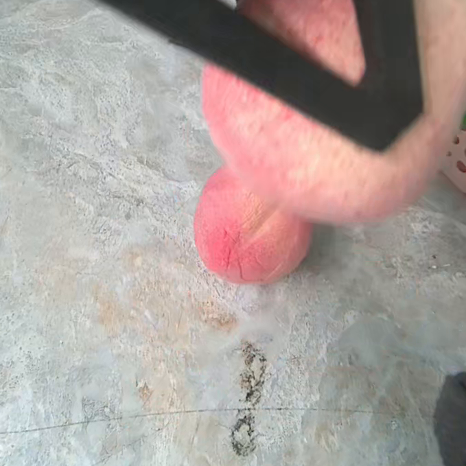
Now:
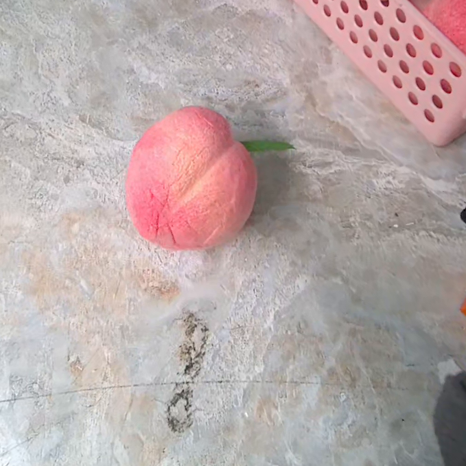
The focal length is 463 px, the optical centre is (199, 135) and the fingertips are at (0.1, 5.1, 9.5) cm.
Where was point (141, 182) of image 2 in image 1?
[215, 220]
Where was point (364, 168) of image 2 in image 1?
[403, 213]
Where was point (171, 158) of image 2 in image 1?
[242, 199]
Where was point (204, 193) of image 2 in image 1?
[272, 231]
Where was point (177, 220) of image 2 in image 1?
[246, 256]
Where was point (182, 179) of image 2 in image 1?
[253, 218]
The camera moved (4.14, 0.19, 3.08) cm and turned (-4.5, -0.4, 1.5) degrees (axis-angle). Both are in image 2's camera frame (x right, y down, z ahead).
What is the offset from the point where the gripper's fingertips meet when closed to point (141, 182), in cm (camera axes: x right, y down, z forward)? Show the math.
Match in image 1: (215, 220)
Lens distortion: small
Without the rotation = (215, 220) rotated by (4.5, 0.4, -1.5) degrees = (220, 182)
Shift in x = 220 - 141 = 79 px
Pixels from centre = 220 - 199 = 21 px
Depth = (focal length * move right - pixels from centre * move ahead) / shift = (463 * 4.14 - 21 * 3.08) / 79 = (1916.82 - 64.68) / 79 = 1852.14 / 79 = 23.4 cm
Right of the camera ~ -2.9 cm
Down from the camera ~ 2.2 cm
Offset = (right, down, depth) - fingertips = (-2.9, 2.2, 23.4) - (0.1, 5.1, 9.5) = (-3.0, -2.9, 13.9) cm
If I closed now, would that point be between the fingertips? no
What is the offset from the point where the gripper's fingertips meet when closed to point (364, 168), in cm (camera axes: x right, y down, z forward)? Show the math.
Match in image 1: (403, 213)
Lens distortion: small
Without the rotation = (403, 213) rotated by (4.5, 0.4, -1.5) degrees = (406, 171)
Shift in x = 406 - 364 = 42 px
Pixels from centre = 406 - 199 = 207 px
Depth = (focal length * move right - pixels from centre * move ahead) / shift = (463 * 4.14 - 207 * 3.08) / 42 = (1916.82 - 637.56) / 42 = 1279.26 / 42 = 30.5 cm
Right of the camera ~ 10.9 cm
Down from the camera ~ 2.0 cm
Offset = (right, down, depth) - fingertips = (10.9, 2.0, 30.5) - (0.1, 5.1, 9.5) = (10.8, -3.1, 21.0) cm
If I closed now, would that point be between the fingertips? no
